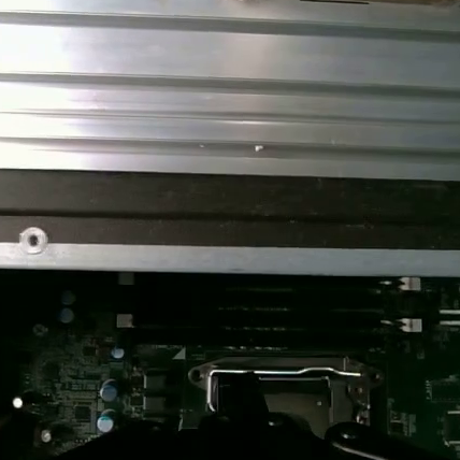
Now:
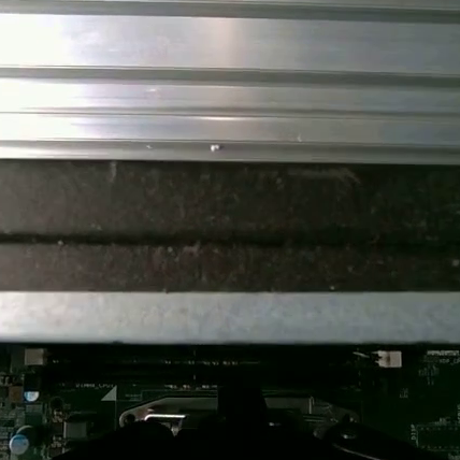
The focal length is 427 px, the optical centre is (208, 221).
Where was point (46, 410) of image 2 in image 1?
[127, 366]
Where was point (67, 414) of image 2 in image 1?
[145, 369]
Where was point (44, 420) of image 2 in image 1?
[125, 375]
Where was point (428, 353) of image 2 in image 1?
[441, 322]
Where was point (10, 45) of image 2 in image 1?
[83, 55]
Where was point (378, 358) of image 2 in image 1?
[402, 325]
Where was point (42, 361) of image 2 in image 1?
[131, 324]
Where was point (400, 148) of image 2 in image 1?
[418, 151]
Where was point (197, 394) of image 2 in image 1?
[251, 354]
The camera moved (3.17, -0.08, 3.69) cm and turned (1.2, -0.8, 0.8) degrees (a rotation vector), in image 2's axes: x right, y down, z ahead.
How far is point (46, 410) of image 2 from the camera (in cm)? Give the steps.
In image 1: (127, 366)
Lens distortion: small
Corrected for the turn = (127, 366) rotated by (-1.2, 0.8, -0.8) degrees = (135, 377)
Parallax in x = 135 − 46 = 89 px
Pixels from centre = 135 − 208 = -73 px
Depth = (focal length × move right − pixels from centre × move ahead) ÷ parallax = (427 × 3.17 − (-73) × 3.69) ÷ 89 = (1353.59 − (-269.37)) ÷ 89 = 1622.96 ÷ 89 = 18.2 cm
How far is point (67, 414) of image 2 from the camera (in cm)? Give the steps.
In image 1: (145, 369)
Lens distortion: small
Corrected for the turn = (145, 369) rotated by (-1.2, 0.8, -0.8) degrees = (153, 380)
Parallax in x = 153 − 67 = 86 px
Pixels from centre = 153 − 208 = -55 px
Depth = (focal length × move right − pixels from centre × move ahead) ÷ parallax = (427 × 3.17 − (-55) × 3.69) ÷ 86 = (1353.59 − (-202.95)) ÷ 86 = 1556.54 ÷ 86 = 18.1 cm
